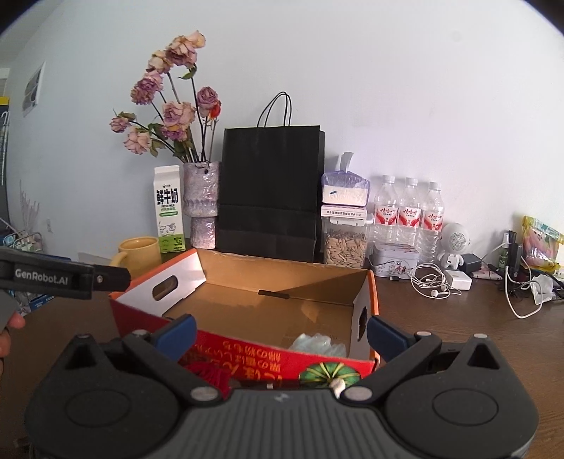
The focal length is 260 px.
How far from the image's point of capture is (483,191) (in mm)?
548

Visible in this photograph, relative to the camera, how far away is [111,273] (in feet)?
0.53

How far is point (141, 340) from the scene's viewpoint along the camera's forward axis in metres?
0.08

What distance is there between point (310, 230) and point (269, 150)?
21.2 centimetres

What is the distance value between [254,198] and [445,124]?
0.55m

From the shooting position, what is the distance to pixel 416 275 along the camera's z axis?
553 millimetres

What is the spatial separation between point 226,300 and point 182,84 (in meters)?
0.72

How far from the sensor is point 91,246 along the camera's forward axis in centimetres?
104.4

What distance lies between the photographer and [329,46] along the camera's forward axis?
1.786 ft

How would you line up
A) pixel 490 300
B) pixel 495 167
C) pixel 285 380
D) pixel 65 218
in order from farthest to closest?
pixel 65 218, pixel 495 167, pixel 490 300, pixel 285 380

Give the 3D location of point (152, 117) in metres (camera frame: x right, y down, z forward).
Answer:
(-0.462, -0.486, 0.756)

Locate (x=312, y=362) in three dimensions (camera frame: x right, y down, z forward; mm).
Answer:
(26, 97, 222)

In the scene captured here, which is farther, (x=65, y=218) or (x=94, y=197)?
(x=65, y=218)

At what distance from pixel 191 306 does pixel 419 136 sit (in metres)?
0.66

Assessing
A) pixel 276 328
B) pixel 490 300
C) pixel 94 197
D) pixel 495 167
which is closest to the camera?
pixel 276 328

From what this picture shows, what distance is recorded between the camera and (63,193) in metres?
1.02

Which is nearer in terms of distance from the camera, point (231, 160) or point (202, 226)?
point (231, 160)

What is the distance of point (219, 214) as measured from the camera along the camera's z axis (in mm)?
669

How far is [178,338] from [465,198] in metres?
0.74

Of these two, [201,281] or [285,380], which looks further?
[201,281]

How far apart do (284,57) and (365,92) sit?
24.9 centimetres

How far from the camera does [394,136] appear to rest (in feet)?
1.91

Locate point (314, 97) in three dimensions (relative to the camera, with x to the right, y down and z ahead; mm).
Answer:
(86, -419, 607)
